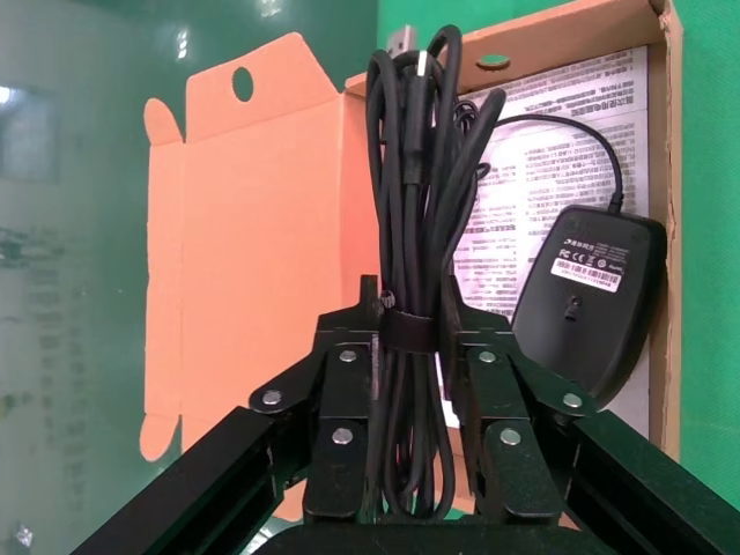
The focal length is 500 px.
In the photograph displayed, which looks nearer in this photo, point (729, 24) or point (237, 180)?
point (729, 24)

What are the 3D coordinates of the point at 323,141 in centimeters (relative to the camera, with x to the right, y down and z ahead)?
(-2.9, -8.5, 31.8)

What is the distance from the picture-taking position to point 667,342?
0.214m

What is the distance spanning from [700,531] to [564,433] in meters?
0.030

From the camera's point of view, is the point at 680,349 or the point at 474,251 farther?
the point at 474,251

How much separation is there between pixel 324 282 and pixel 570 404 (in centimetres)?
22.5

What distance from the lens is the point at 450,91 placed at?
147 millimetres

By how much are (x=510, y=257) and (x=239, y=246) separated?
202 mm

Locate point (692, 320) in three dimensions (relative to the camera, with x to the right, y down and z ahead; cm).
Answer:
(14.4, 1.9, 22.0)

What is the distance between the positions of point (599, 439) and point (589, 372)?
0.136 metres

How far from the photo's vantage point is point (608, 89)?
23.8 cm

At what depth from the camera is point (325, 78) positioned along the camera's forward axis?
1.102ft

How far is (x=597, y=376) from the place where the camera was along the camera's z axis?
217 mm

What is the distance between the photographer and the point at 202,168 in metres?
0.410

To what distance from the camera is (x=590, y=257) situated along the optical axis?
0.226 m

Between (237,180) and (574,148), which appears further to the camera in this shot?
(237,180)

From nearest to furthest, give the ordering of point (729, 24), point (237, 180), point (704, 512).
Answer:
point (704, 512), point (729, 24), point (237, 180)

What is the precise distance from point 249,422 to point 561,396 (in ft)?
0.218

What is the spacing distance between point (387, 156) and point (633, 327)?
0.136 m

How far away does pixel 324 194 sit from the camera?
317mm

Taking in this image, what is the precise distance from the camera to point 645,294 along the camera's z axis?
209mm

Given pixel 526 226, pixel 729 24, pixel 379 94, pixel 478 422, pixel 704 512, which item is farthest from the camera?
pixel 526 226

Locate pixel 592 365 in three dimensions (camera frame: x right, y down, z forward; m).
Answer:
(0.098, 0.039, 0.218)
